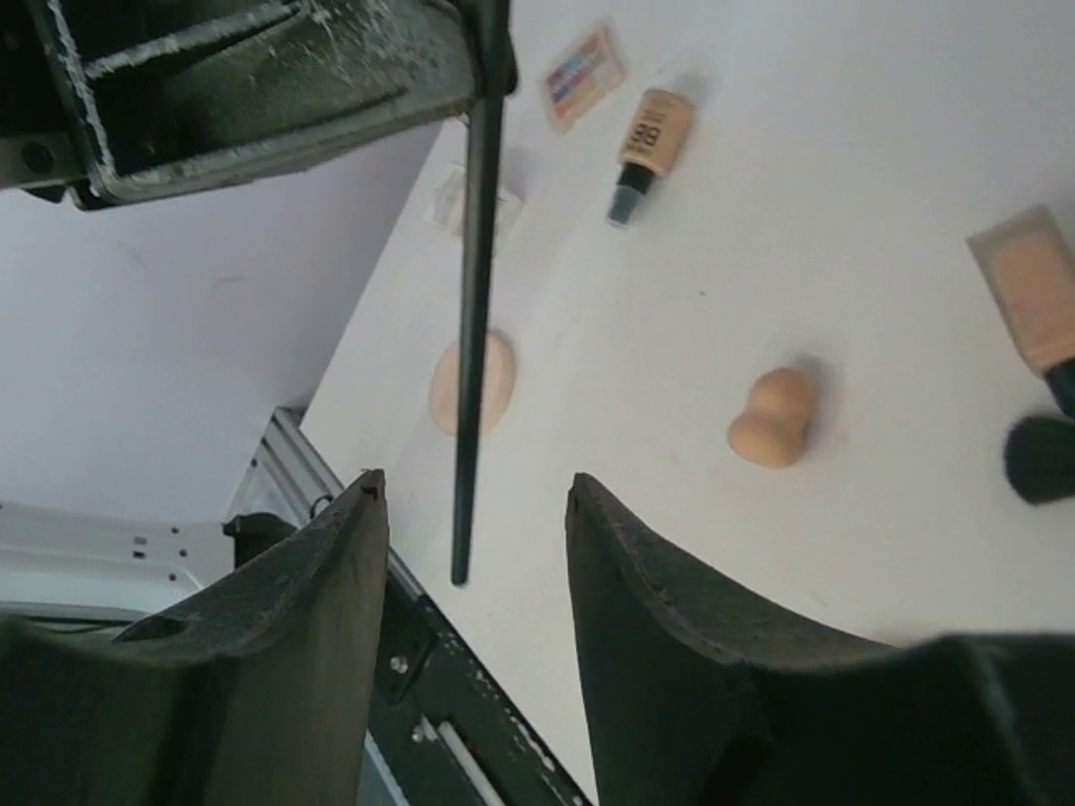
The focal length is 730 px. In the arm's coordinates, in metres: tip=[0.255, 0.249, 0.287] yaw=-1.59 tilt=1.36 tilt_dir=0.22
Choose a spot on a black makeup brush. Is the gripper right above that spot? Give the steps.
Black makeup brush: pixel (1064, 460)
Spot straight below the gripper: (932, 588)
Gap right in the picture ≈ 0.062 m
Gap up in the picture ≈ 0.045 m
Picture right, in the arm's axes = (cos(yaw), sin(yaw)) = (cos(-1.59), sin(-1.59)) = (-0.019, -1.000)
Picture up, in the arm's axes = (-sin(yaw), cos(yaw)) = (1.000, -0.019)
Move = gap right * picture right + gap up * picture up = 0.062 * (-0.019, -1.000) + 0.045 * (1.000, -0.019) = (0.044, -0.063) m
Goal = tip + move = (0.255, 0.249) + (0.044, -0.063) = (0.299, 0.186) m
Length of the move = sqrt(0.044^2 + (-0.063)^2) = 0.077 m
Lined up (within 0.02 m)? 0.077 >= 0.02, so no
